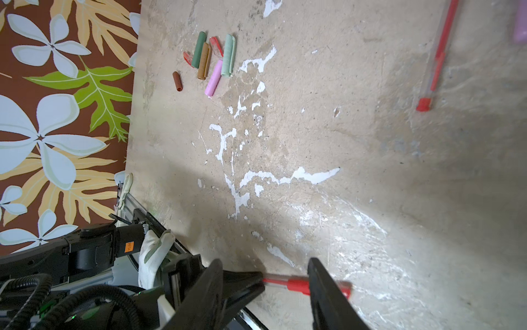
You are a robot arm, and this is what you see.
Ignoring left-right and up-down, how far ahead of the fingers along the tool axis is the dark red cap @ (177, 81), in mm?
353 millimeters

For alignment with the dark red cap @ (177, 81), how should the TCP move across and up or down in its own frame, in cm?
18.1 centimeters to the left, then 6.0 centimeters up

